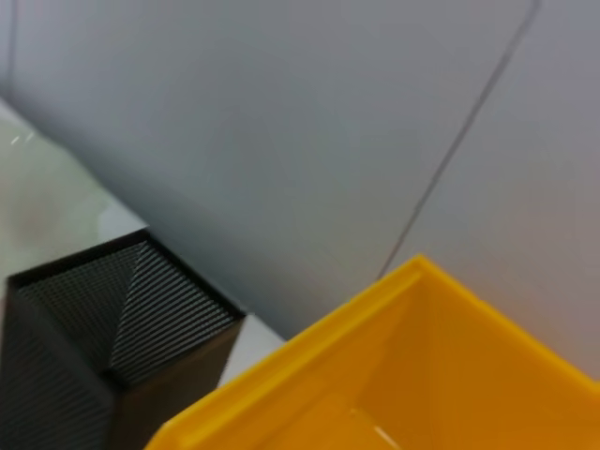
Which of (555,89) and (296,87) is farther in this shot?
(296,87)

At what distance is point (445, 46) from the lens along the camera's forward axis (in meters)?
0.31

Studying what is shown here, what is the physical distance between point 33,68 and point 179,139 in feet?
0.60

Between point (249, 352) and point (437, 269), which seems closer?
point (437, 269)

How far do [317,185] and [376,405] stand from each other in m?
0.15

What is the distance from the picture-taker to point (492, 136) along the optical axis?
0.32m

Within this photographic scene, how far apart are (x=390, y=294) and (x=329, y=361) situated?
0.173ft

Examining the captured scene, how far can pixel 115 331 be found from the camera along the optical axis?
293mm

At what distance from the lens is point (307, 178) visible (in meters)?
0.39

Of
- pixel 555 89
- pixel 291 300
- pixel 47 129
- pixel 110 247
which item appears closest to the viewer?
pixel 110 247

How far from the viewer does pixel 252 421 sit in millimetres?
235

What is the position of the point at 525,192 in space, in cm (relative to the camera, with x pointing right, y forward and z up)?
(12.1, 31.5, 1.9)

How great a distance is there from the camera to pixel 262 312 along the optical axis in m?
0.45

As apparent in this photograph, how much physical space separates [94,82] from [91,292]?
0.28m

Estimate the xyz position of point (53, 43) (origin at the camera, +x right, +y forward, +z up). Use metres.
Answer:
(-0.216, 0.490, 0.157)

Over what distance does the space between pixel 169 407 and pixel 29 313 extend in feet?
0.23

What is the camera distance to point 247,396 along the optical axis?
222 millimetres

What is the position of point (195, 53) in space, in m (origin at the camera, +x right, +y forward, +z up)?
(-0.079, 0.406, 0.123)

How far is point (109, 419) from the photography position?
215 mm

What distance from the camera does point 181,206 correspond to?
0.47 metres

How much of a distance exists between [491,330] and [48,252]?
11.17 inches

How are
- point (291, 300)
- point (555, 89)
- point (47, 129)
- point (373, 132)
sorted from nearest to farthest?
point (555, 89)
point (373, 132)
point (291, 300)
point (47, 129)

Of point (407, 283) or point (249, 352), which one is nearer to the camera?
point (407, 283)
